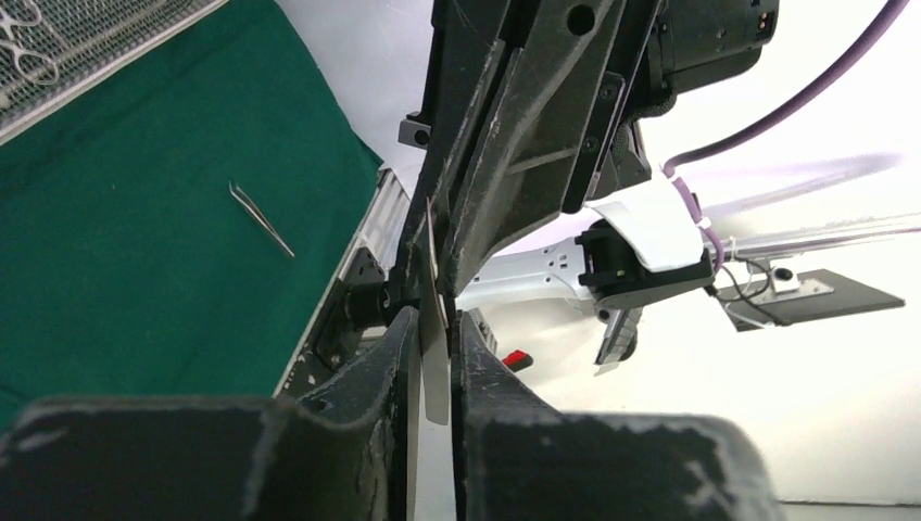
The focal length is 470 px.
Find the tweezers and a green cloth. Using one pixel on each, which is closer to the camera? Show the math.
Tweezers: at (238, 192), depth ≈ 51.7 cm
Green cloth: at (158, 301), depth ≈ 41.5 cm
Depths: 41.5 < 51.7
Closer: green cloth
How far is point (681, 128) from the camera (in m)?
0.72
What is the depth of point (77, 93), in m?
0.32
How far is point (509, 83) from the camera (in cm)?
12.0
